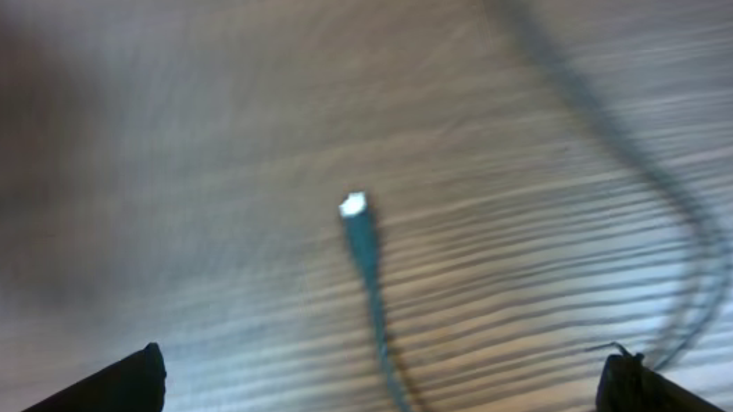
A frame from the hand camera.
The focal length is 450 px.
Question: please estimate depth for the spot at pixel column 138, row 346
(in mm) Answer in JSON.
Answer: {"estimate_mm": 213}

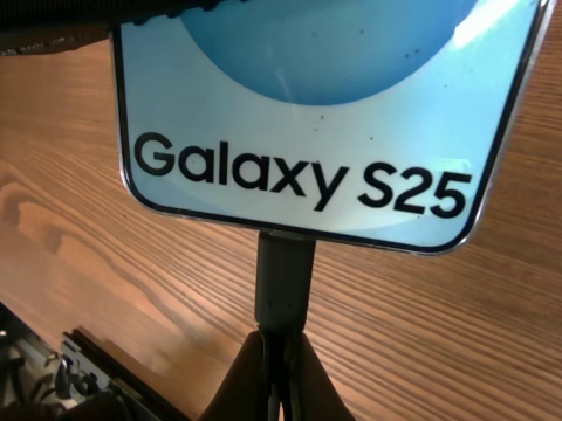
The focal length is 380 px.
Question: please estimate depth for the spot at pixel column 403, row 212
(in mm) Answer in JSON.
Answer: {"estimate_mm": 65}

